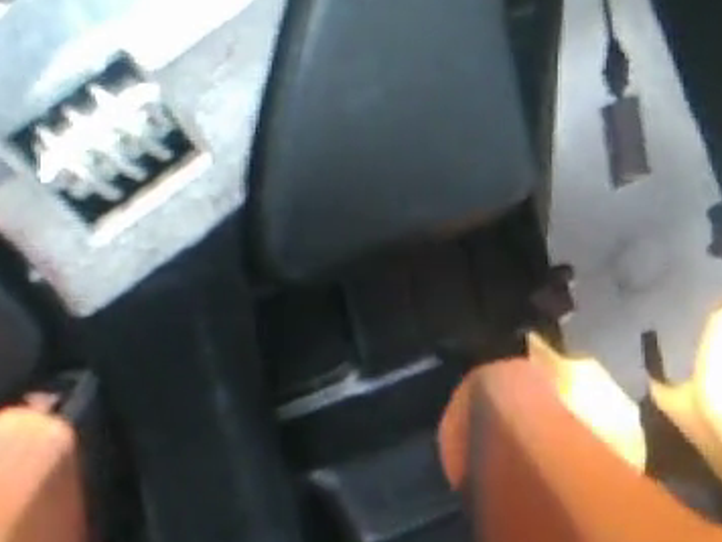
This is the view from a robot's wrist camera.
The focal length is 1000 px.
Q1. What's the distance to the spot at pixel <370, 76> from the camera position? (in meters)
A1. About 0.10 meters.

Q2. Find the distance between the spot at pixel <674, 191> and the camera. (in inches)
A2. About 5 inches.

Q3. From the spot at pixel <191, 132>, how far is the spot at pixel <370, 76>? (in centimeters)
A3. About 2 centimeters.

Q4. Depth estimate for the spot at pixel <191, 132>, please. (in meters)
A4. About 0.10 meters.

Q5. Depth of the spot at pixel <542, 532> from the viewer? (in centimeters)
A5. About 10 centimeters.

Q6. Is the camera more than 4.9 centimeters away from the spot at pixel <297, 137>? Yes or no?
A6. Yes.

